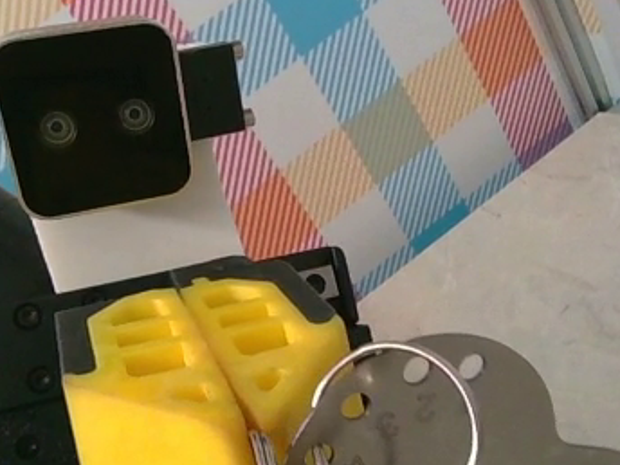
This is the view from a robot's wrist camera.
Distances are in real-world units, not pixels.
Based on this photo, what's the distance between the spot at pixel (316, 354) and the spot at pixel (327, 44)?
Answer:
~27.6 inches.
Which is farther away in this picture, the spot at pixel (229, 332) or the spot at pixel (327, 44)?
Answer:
The spot at pixel (327, 44).
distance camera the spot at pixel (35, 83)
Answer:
~6.1 inches.
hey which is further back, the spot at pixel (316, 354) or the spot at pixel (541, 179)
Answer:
The spot at pixel (541, 179).
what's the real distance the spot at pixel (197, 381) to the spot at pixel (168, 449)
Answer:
~0.5 inches.
